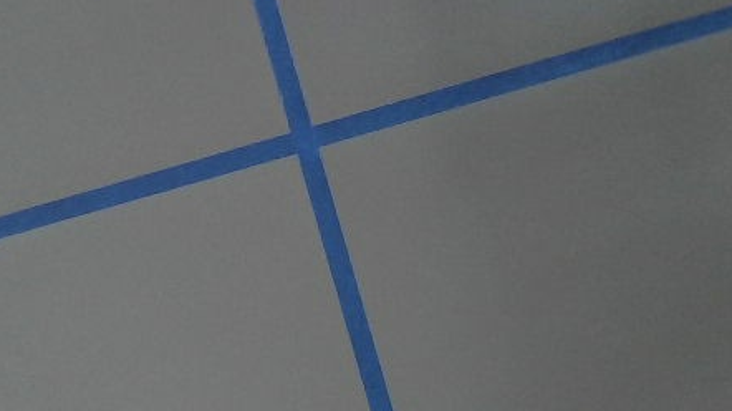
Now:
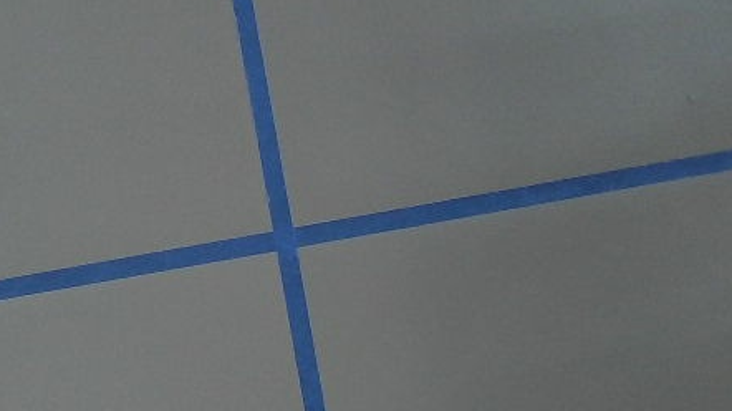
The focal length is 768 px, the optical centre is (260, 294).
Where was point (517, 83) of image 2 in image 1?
out of view
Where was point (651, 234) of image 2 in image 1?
[702, 93]
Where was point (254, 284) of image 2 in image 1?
[276, 191]
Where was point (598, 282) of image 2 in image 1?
[648, 151]
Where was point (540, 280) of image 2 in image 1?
[586, 156]
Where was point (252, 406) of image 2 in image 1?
[287, 324]
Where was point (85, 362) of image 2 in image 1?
[103, 295]
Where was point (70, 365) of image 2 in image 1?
[88, 300]
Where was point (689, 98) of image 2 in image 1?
out of view
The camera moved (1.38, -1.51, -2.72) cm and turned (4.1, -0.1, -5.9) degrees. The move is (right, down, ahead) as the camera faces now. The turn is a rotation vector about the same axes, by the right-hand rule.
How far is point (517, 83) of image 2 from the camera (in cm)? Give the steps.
Match in image 1: out of view, so can't triangulate
Depth ≈ 37.6 cm
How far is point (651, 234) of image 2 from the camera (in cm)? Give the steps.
Match in image 1: (702, 93)
Lens distortion: small
With the camera's turn undone = (702, 93) rotated by (-4.1, 0.1, 5.9) degrees = (713, 196)
Shift in x = 713 − 651 = 62 px
Pixels from centre = 713 − 260 = 453 px
Depth = (focal length × move right − pixels from centre × move ahead) ÷ shift = (768 × 1.38 − 453 × (-2.72)) ÷ 62 = (1059.84 − (-1232.16)) ÷ 62 = 2292 ÷ 62 = 37.0 cm
